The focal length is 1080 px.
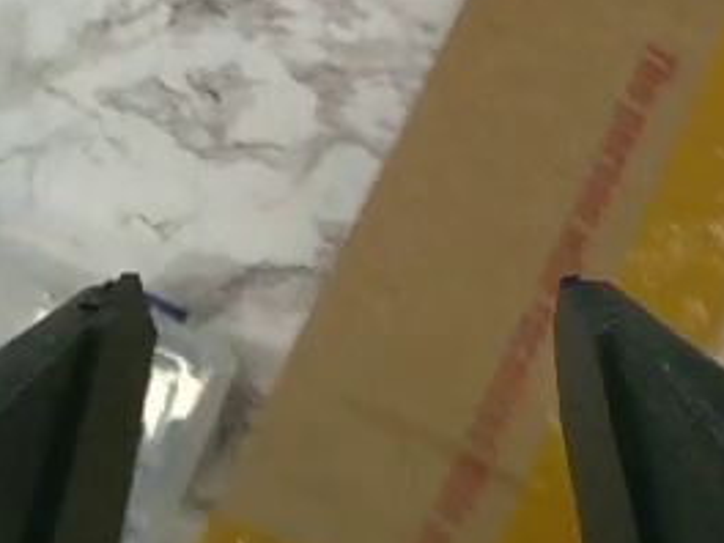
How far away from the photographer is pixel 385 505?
27.6 centimetres

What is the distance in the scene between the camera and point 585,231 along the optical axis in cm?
27.4

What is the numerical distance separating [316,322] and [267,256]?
0.519ft

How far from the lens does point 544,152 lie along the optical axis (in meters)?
0.279

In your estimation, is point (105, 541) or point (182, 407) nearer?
point (105, 541)

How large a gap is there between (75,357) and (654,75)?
0.655 feet

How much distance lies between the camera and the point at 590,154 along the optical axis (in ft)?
0.907

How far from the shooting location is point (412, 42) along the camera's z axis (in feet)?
1.452

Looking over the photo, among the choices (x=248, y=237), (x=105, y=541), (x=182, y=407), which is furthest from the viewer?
(x=248, y=237)

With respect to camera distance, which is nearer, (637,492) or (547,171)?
(637,492)

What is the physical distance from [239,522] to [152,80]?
0.241 metres

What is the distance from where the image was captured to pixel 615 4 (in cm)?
28.1

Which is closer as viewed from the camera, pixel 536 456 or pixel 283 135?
pixel 536 456

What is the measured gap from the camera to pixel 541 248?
27.6 cm

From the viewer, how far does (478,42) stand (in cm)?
28.8

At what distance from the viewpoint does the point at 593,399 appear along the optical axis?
0.130 meters

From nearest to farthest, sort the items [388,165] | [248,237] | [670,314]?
[670,314] < [388,165] < [248,237]

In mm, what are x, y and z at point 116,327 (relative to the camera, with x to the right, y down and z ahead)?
(-30, 7, 134)

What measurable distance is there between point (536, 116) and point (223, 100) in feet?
0.679

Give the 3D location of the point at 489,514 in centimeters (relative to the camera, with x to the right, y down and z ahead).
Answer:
(3.1, 5.9, 27.0)

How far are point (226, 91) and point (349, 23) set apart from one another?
0.060 metres

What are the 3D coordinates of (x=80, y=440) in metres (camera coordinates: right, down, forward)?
(-0.031, 0.018, 0.121)

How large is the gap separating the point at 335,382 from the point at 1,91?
27.3 centimetres
